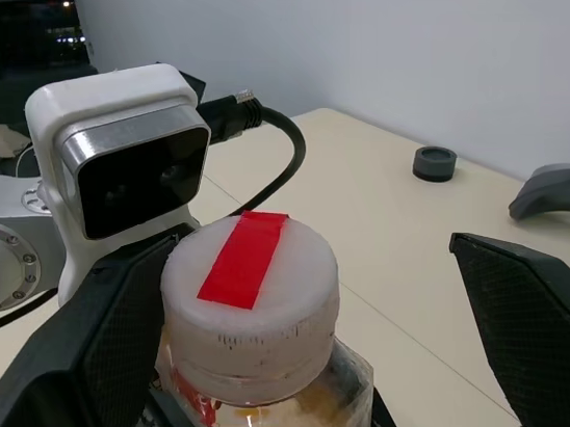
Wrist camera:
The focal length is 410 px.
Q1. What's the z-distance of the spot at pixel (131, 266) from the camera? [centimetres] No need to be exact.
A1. 7 cm

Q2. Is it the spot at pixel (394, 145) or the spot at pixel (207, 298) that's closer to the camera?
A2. The spot at pixel (207, 298)

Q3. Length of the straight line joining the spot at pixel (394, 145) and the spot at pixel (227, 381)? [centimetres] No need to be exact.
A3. 67 cm

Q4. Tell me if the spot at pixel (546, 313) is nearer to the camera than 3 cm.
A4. No

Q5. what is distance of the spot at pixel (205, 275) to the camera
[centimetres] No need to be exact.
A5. 9 cm

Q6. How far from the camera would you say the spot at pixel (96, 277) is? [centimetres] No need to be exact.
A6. 7 cm

